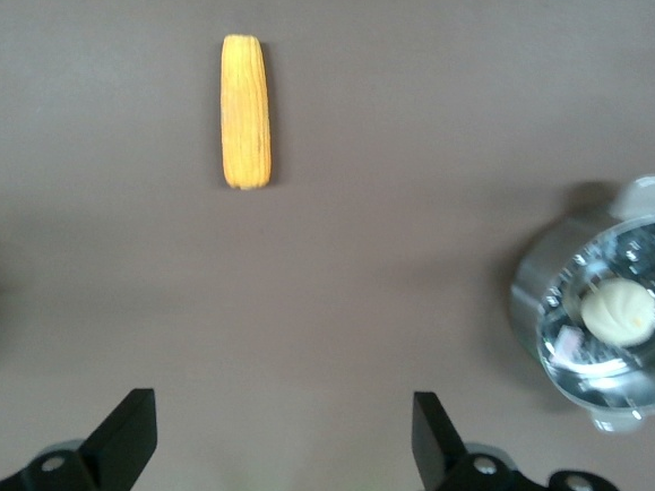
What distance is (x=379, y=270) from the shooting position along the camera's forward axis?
54.5 centimetres

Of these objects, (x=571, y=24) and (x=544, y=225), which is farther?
(x=544, y=225)

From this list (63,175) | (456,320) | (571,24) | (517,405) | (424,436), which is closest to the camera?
(424,436)

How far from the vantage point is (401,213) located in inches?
20.61

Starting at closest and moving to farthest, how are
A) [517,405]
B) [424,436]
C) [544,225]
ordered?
1. [424,436]
2. [544,225]
3. [517,405]

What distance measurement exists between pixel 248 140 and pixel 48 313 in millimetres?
354

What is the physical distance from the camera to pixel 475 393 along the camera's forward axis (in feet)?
1.984

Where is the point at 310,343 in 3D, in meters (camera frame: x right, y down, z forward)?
(-0.023, 0.128, 0.573)

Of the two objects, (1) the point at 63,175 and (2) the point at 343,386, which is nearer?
(1) the point at 63,175

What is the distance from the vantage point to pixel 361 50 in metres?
0.468

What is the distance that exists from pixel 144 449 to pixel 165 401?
0.507m

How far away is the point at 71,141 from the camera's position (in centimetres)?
48.6

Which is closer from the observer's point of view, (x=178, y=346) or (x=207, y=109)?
(x=207, y=109)

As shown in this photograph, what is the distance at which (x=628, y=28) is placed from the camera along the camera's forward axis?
470 millimetres

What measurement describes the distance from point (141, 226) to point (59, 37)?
21.8 centimetres

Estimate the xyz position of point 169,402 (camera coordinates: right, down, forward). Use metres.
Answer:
(-0.218, 0.216, 0.596)

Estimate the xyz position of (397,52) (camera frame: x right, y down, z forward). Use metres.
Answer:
(0.075, -0.208, 0.469)

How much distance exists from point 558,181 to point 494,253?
0.111m

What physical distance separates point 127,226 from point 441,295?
396 millimetres

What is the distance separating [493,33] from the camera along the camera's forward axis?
46.7 cm

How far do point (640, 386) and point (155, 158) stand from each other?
656 mm

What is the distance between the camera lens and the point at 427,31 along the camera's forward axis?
18.26 inches

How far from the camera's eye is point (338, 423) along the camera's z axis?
0.614 meters
